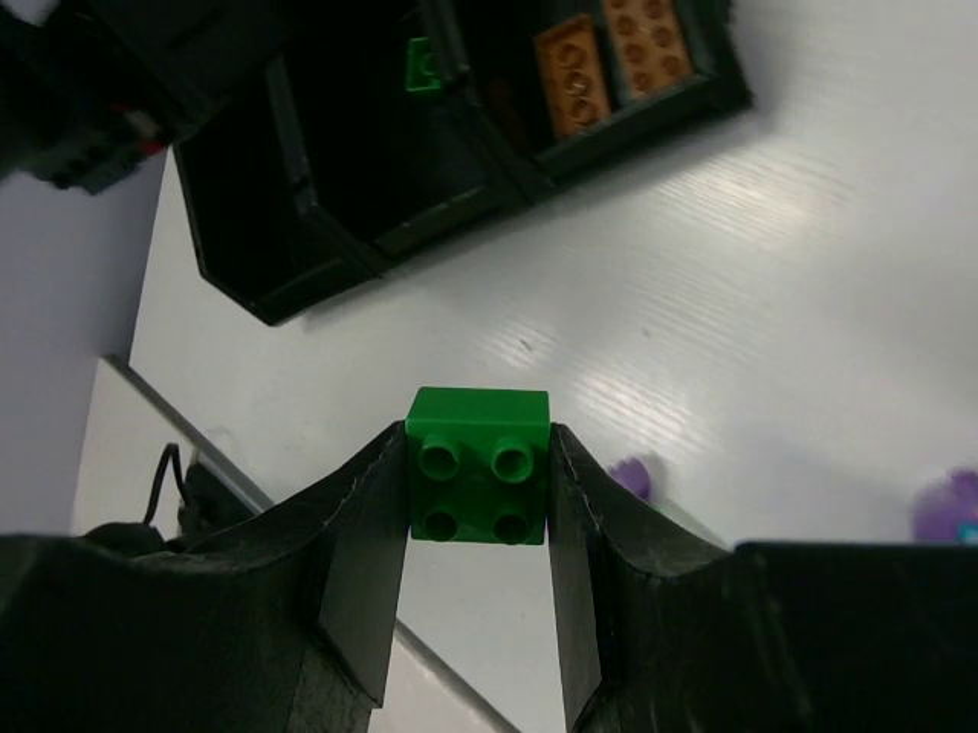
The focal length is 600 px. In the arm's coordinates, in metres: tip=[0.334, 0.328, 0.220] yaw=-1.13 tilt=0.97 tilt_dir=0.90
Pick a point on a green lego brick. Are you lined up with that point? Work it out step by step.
Green lego brick: pixel (477, 442)
Going straight down, the gripper lands at: (479, 437)
Error right in the picture: about 0.009 m
Error up in the picture: about 0.002 m
Picture right, in the arm's axes = (cos(yaw), sin(yaw)) = (cos(-1.13), sin(-1.13)) = (0.427, -0.904)
Picture up, in the arm's axes = (-sin(yaw), cos(yaw)) = (0.904, 0.427)
Move = error right * picture right + error up * picture up = 0.009 * (0.427, -0.904) + 0.002 * (0.904, 0.427) = (0.006, -0.007) m
Target = tip + move = (0.334, 0.328) + (0.006, -0.007) = (0.340, 0.321) m
Length of the move = sqrt(0.006^2 + (-0.007)^2) = 0.009 m
Lined up (within 0.02 m)? 0.009 < 0.02, so yes
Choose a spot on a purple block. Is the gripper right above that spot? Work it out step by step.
Purple block: pixel (945, 507)
Going straight down, the gripper lands at: (479, 437)
Error right in the picture: about 0.105 m
Error up in the picture: about -0.045 m
Picture right, in the arm's axes = (cos(yaw), sin(yaw)) = (cos(-1.13), sin(-1.13)) = (0.427, -0.904)
Picture up, in the arm's axes = (-sin(yaw), cos(yaw)) = (0.904, 0.427)
Move = error right * picture right + error up * picture up = 0.105 * (0.427, -0.904) + (-0.045) * (0.904, 0.427) = (0.004, -0.114) m
Target = tip + move = (0.334, 0.328) + (0.004, -0.114) = (0.338, 0.214) m
Length of the move = sqrt(0.004^2 + (-0.114)^2) = 0.114 m
Lined up (within 0.02 m)? 0.114 >= 0.02, so no
